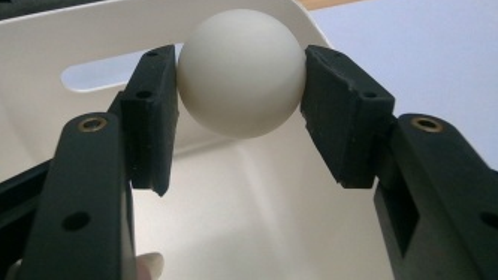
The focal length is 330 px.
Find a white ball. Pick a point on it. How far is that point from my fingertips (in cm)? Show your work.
Where the fingertips would meet: at (233, 86), depth ≈ 10.8 cm
White ball: at (240, 92), depth ≈ 10.0 cm
Forward = object depth − fingertip depth = 10.0 − 10.8 = -0.8 cm
Right of the fingertips ≈ 0.2 cm
Down from the fingertips ≈ 0.2 cm
Distance = √(forward² + right² + down²) = √((-0.8)² + 0.2² + 0.2²) = 0.8 cm
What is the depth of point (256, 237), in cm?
23.3
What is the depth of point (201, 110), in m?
0.107
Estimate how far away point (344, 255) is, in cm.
17.9
